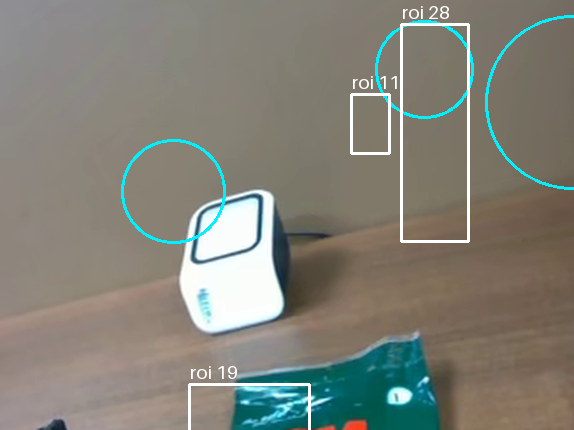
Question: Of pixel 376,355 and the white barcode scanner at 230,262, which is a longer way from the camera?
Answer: The white barcode scanner at 230,262

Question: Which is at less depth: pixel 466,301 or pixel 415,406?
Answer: Pixel 415,406

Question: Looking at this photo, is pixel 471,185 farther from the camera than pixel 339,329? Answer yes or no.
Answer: Yes

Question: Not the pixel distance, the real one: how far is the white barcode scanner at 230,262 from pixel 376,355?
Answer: Around 18.1 centimeters

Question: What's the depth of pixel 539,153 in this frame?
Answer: Around 57.2 centimeters

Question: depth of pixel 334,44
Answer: Around 56.5 centimeters

